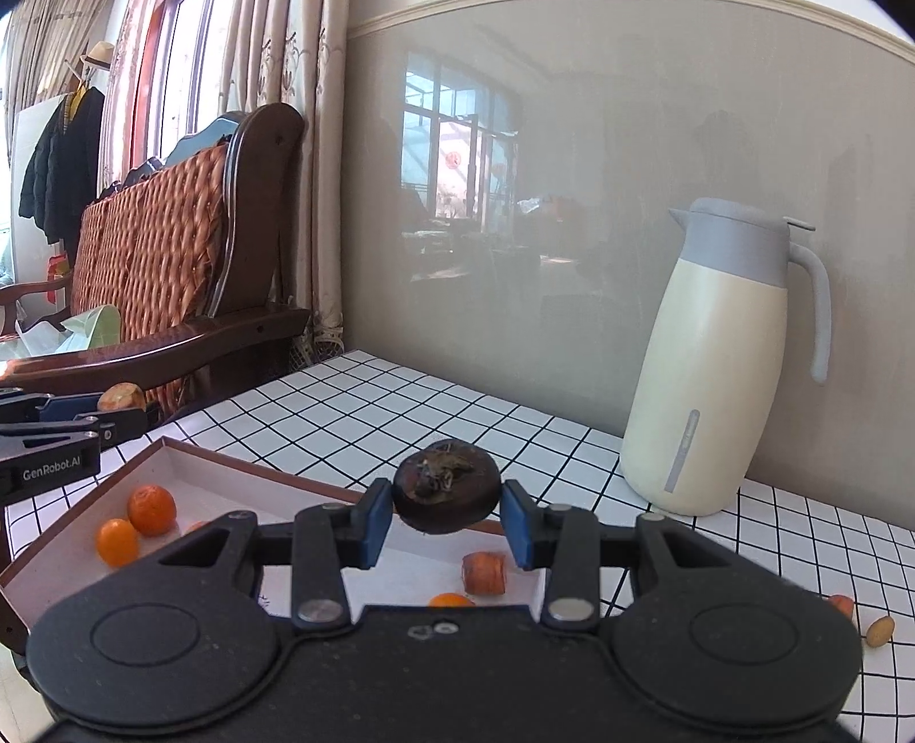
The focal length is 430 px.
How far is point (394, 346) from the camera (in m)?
0.665
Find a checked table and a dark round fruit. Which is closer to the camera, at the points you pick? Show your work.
Checked table: pixel (401, 411), depth: about 49.2 cm
Dark round fruit: pixel (446, 495), depth: about 13.4 cm
Comparison: 13.4 < 49.2
Closer: dark round fruit
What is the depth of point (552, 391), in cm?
53.3
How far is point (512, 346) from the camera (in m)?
0.549
